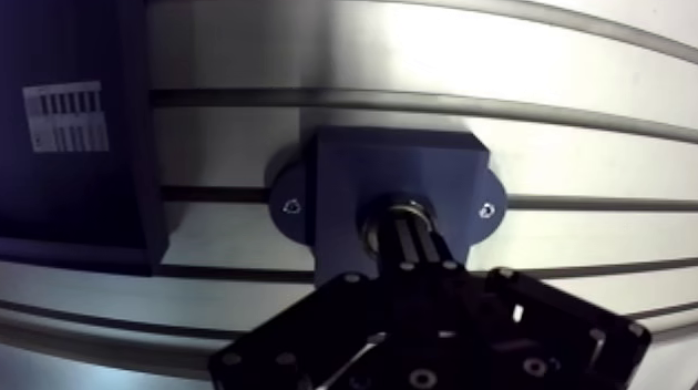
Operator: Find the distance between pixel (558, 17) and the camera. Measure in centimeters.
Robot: about 17.8 centimeters
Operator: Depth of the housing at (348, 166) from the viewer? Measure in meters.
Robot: about 0.177 meters
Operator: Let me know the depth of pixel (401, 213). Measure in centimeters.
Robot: about 17.9 centimeters
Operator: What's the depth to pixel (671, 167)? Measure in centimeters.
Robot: about 21.4 centimeters
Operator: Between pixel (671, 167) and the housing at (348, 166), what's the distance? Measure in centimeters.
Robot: about 21.0 centimeters
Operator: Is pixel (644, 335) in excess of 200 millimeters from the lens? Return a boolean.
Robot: false
